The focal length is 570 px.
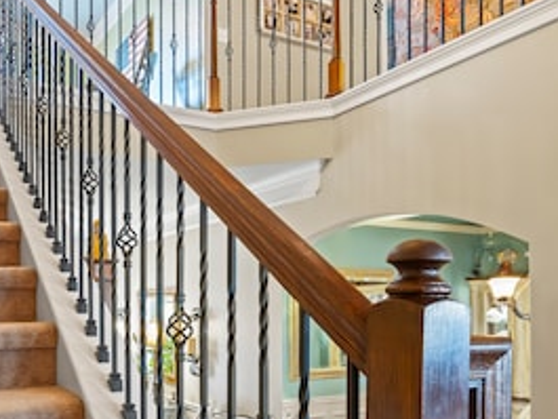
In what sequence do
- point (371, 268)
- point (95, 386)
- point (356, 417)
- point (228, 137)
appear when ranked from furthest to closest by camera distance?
point (371, 268)
point (228, 137)
point (95, 386)
point (356, 417)

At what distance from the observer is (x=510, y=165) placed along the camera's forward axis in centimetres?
286

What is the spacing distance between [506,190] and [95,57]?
2.00 metres

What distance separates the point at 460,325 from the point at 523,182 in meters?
2.31

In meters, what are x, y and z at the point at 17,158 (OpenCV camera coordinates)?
(-1.19, -0.24, 2.45)

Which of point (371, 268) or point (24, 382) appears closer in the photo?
point (24, 382)

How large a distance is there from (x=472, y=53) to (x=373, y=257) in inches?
142

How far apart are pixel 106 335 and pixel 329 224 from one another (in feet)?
7.82

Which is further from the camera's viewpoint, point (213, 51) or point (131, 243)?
point (213, 51)

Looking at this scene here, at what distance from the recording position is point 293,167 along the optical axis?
4.01m

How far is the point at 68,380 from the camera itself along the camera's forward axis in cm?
146

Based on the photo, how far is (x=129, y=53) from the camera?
19.5 feet

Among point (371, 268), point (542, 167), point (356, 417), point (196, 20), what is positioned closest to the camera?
point (356, 417)

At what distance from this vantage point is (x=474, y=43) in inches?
121

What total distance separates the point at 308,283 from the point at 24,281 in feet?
4.31

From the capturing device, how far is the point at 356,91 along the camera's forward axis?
12.2ft

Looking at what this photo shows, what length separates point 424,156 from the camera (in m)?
3.26

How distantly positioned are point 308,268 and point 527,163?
2.24 meters

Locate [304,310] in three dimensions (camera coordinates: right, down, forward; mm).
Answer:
(30, 144, 816)

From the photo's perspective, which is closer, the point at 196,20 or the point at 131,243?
the point at 131,243

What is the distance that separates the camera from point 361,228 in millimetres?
6362

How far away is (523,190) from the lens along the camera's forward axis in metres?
2.81

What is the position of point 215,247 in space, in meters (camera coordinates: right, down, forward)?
(-0.58, 0.34, 4.99)
